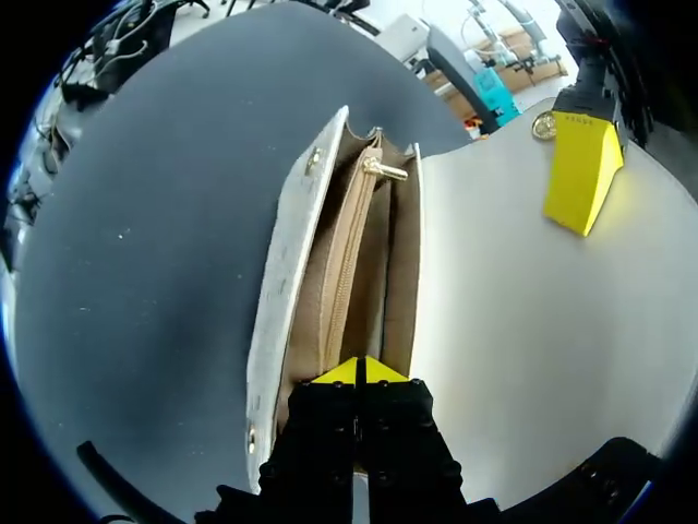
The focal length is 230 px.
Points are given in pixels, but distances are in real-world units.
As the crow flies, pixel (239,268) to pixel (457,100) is 3.14 meters.
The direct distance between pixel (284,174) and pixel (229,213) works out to 0.07 meters.
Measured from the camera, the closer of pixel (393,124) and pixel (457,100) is pixel (393,124).
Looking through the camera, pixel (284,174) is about 0.21 meters away.
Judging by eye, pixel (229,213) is 0.18 meters from the camera.
